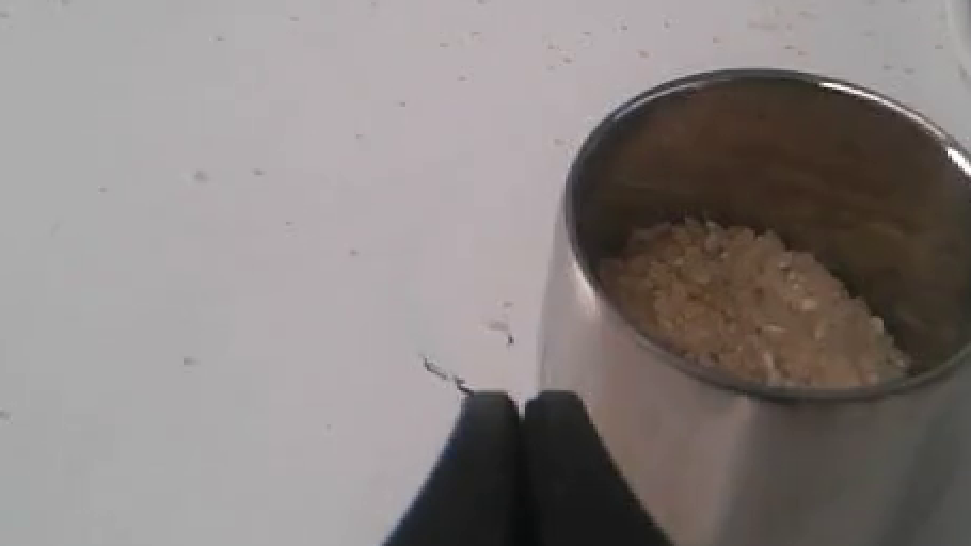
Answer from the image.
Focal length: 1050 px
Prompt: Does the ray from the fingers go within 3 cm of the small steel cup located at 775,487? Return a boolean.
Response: False

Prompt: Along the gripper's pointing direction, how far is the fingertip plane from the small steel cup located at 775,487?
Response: 0.9 in

